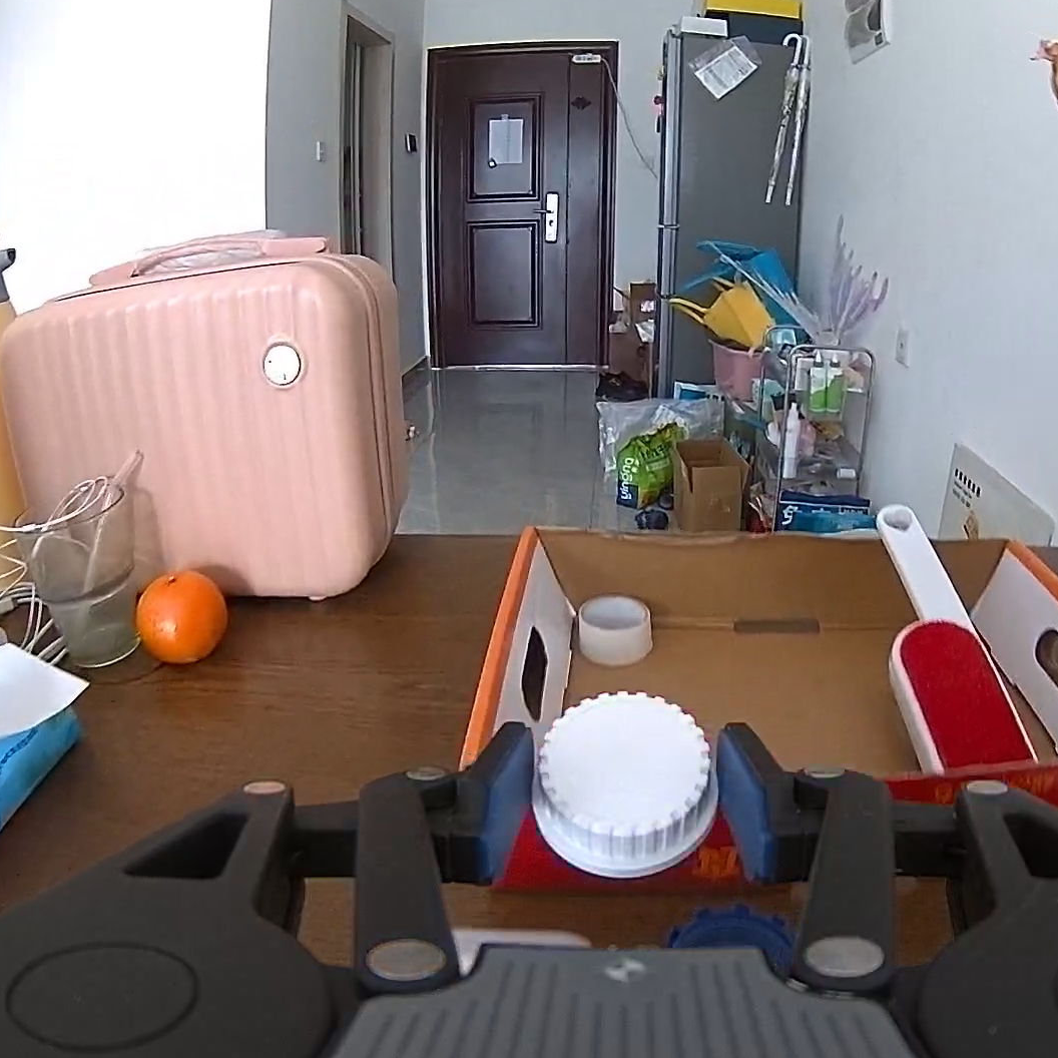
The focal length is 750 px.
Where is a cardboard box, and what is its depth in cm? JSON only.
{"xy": [712, 475], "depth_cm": 228.5}
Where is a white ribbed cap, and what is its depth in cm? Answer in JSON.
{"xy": [623, 791], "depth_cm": 13.9}
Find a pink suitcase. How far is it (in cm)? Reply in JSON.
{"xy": [244, 362], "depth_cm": 41.9}
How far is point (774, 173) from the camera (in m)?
2.688
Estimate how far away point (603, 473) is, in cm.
301.6
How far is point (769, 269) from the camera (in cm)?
243.8
